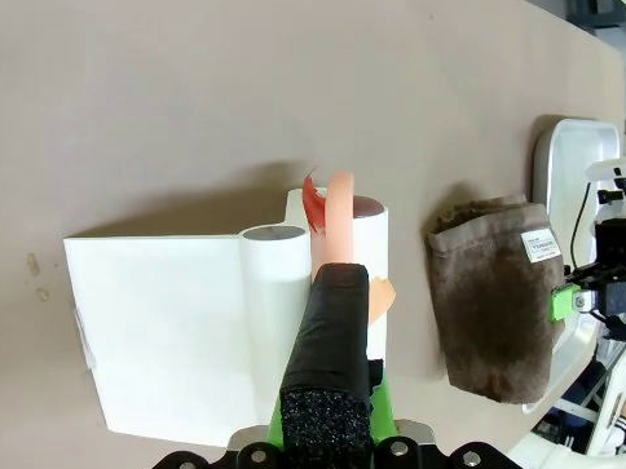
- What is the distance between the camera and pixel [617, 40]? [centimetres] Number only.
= 256.5
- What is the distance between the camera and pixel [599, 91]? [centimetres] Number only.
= 58.7
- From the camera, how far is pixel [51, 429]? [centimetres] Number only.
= 19.6
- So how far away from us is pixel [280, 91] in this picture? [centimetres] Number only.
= 24.9
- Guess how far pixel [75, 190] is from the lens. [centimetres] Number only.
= 19.0
